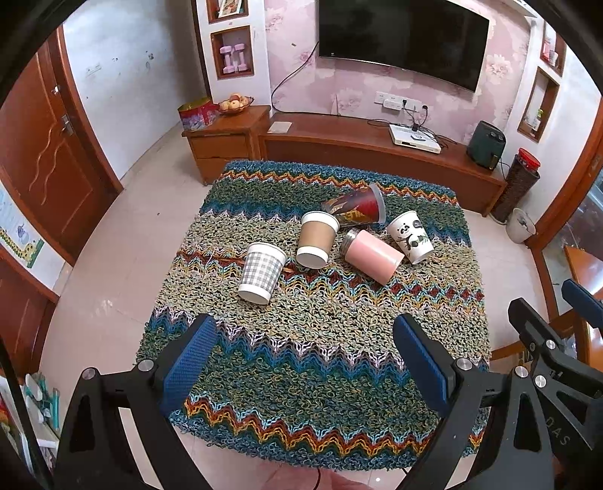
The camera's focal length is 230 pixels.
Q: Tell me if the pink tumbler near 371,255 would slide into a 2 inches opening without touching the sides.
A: No.
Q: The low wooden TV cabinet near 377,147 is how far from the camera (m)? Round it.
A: 1.22 meters.
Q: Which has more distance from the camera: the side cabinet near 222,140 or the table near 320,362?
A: The side cabinet, by depth.
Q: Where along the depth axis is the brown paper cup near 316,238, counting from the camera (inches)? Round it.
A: It's 15 inches away.
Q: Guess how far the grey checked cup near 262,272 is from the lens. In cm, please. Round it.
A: It's 35 centimeters away.
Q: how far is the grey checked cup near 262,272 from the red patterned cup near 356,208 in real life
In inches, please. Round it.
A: That's roughly 8 inches.
